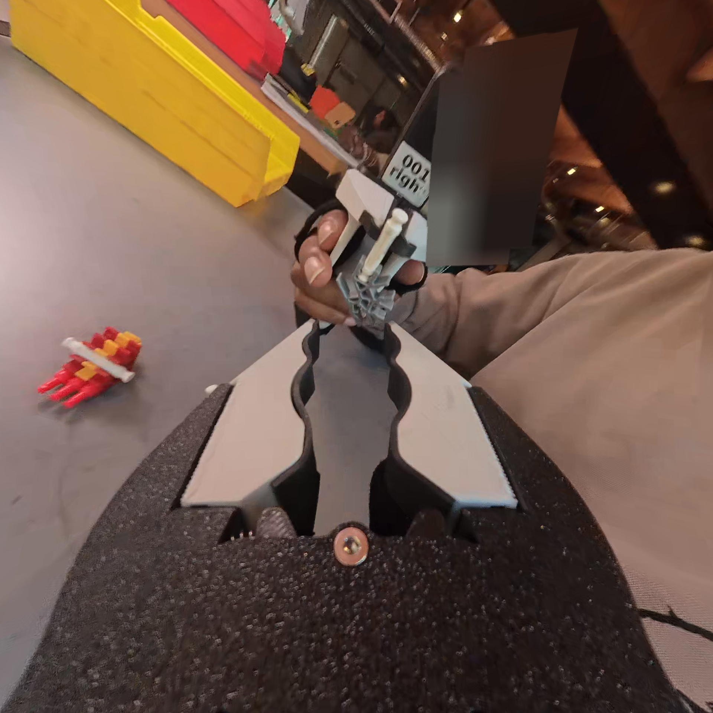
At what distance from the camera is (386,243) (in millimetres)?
117

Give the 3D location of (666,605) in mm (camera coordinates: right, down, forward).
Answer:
(160, 129, 155)

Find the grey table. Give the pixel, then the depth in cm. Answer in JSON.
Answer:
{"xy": [135, 231], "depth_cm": 25.9}

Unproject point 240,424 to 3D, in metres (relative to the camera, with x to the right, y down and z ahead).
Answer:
(-0.031, 0.018, 0.081)

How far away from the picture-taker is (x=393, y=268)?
152mm

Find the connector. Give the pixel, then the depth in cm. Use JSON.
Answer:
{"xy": [366, 300], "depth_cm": 14.4}

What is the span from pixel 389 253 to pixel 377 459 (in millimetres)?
180

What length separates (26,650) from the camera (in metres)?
0.10

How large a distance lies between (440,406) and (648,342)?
26.6 centimetres

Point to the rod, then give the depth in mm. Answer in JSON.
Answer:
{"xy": [380, 247], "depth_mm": 119}

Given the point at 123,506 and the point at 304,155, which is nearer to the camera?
the point at 123,506

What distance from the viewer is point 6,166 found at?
217mm

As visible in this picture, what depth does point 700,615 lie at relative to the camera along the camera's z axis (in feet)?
0.48

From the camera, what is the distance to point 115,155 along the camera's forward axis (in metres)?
0.32

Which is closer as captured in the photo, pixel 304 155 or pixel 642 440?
pixel 642 440

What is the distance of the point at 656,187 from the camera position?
351.4 cm

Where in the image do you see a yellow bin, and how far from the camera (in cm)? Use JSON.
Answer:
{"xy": [154, 88], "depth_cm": 34.0}

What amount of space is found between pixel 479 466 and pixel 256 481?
0.05 m

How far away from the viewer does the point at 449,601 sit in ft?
0.15

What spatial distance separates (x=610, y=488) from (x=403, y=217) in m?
0.22
